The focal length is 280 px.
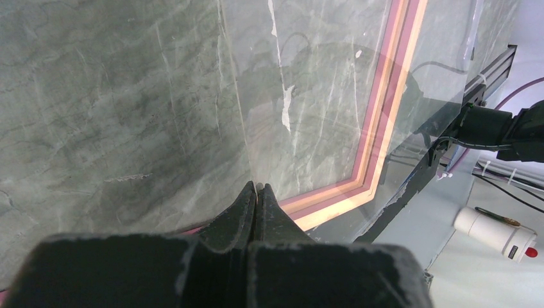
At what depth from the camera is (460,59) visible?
15.07 inches

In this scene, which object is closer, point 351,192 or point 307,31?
point 307,31

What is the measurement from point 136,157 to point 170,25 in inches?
2.47

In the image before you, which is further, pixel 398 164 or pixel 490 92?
pixel 490 92

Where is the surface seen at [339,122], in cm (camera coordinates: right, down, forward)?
(5.8, -2.8, 23.5)

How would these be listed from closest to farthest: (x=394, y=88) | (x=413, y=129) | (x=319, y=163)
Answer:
1. (x=319, y=163)
2. (x=394, y=88)
3. (x=413, y=129)

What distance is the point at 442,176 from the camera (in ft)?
1.634

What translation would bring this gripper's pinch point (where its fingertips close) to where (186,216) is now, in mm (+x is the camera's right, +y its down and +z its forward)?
(-44, 18, 14)

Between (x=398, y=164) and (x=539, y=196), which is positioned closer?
(x=398, y=164)

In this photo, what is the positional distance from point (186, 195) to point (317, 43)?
0.130 metres

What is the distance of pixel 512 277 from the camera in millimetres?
774

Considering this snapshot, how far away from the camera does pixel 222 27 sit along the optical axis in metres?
0.139

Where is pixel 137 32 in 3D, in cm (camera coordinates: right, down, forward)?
(-5.6, -5.2, 11.5)

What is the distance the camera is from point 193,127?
147 millimetres

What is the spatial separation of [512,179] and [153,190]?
851 millimetres

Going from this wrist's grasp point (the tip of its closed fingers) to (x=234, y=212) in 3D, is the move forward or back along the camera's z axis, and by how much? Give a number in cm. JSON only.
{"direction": "back", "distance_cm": 5.0}

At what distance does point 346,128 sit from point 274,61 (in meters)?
0.107

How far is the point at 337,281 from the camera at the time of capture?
1.22 inches

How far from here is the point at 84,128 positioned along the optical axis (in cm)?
11.4

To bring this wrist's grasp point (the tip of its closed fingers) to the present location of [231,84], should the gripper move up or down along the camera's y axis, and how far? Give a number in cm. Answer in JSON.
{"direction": "up", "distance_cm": 5.7}

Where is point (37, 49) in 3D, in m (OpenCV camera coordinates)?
(-0.083, -0.038, 0.097)

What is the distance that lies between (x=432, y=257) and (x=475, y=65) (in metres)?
0.533

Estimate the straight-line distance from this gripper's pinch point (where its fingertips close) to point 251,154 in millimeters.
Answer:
38

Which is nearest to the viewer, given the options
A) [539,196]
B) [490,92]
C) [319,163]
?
[319,163]

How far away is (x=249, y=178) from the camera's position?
18.7 cm

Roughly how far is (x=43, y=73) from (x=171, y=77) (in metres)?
0.048

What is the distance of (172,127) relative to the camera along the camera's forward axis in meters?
0.139
